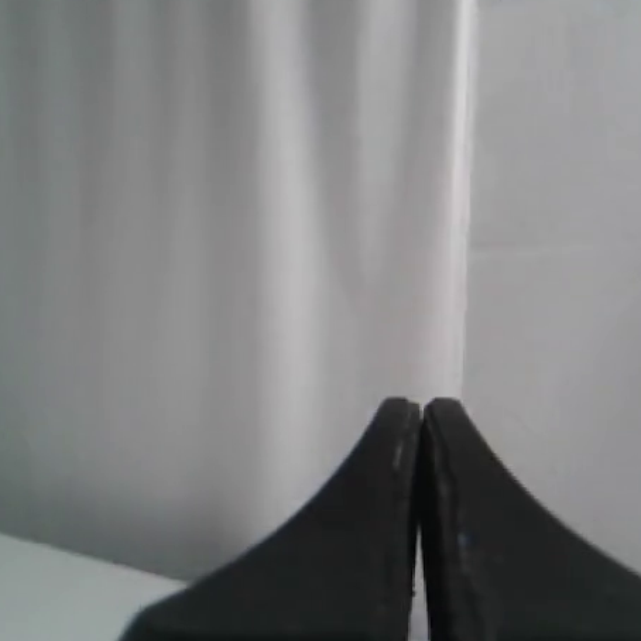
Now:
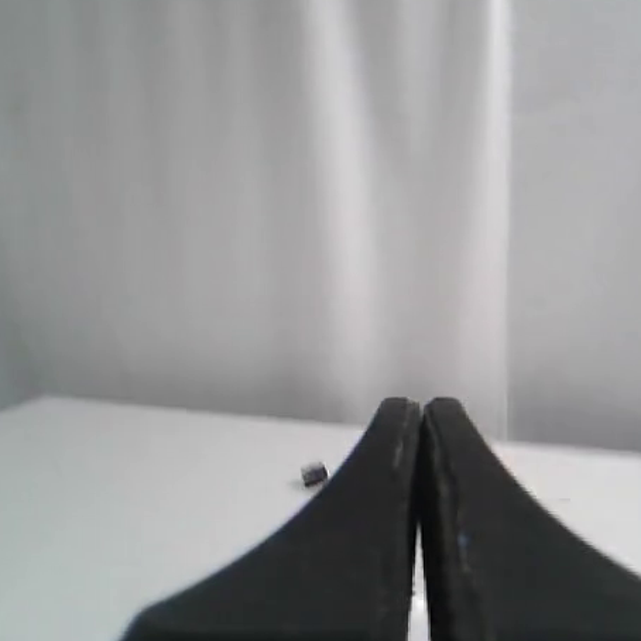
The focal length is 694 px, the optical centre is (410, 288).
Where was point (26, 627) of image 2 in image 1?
out of view
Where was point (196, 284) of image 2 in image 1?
[126, 409]
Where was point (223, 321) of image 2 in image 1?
[149, 452]
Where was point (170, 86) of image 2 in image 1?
[131, 202]
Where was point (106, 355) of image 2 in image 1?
[13, 472]
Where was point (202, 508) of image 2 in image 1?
out of view
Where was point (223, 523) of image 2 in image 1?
out of view
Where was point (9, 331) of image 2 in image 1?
out of view
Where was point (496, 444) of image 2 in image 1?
hidden
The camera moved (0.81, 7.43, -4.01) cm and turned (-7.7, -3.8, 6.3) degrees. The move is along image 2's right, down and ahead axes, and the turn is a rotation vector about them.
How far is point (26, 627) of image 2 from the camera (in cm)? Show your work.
Same point in image 1: out of view, so can't triangulate
Depth ≈ 53.2 cm
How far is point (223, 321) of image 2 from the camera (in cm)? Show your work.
Same point in image 1: (149, 452)
Lens distortion: small
With the camera's turn undone = (149, 452) rotated by (7.7, 3.8, -6.3) degrees = (219, 377)
Shift in y = 377 - 321 = 56 px
Pixels from centre = 377 - 288 = 89 px
Depth = (focal length × move down - pixels from centre × move ahead) / shift = (694 × 7.43 - 89 × (-4.01)) / 56 = (5156.42 - (-356.89)) / 56 = 5513.31 / 56 = 98.5 cm
